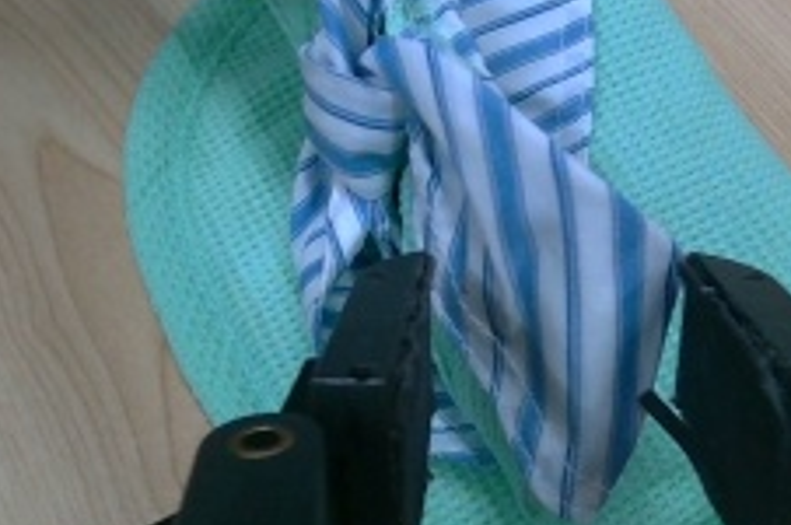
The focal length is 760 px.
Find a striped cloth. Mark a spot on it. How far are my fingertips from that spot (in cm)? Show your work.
Where the fingertips would meet: at (552, 309), depth ≈ 11.2 cm
Striped cloth: at (446, 57), depth ≈ 10.0 cm
Ahead = object depth - fingertip depth = 10.0 - 11.2 = -1.2 cm
Right of the fingertips ≈ -1.5 cm
Down from the fingertips ≈ -3.4 cm
Distance = sqrt(ahead^2 + right^2 + down^2) = sqrt((-1.2)^2 + (-1.5)^2 + (-3.4)^2) = 3.9 cm
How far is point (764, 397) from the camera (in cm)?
7.4
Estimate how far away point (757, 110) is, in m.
0.179
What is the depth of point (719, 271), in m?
0.092
